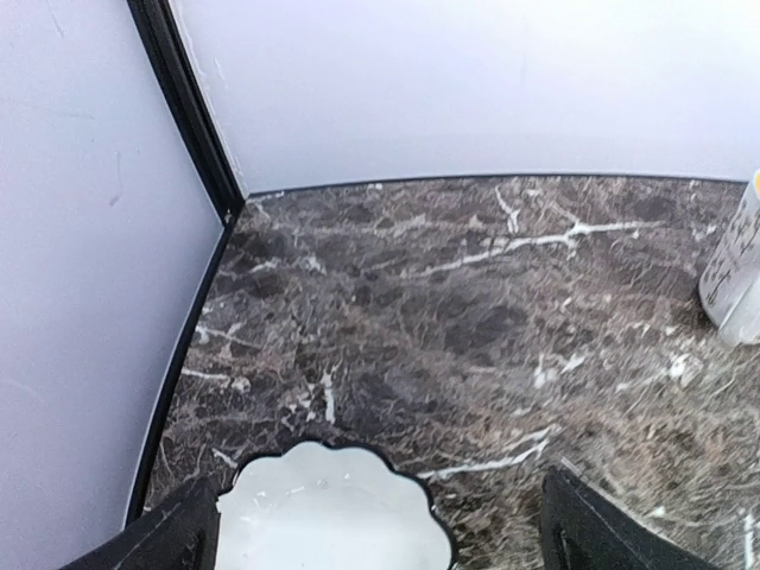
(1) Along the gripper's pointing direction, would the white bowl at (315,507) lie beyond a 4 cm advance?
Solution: Yep.
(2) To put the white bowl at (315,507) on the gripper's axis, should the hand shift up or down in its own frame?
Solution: Down.
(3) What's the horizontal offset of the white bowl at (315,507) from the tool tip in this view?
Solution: 36 mm to the left.
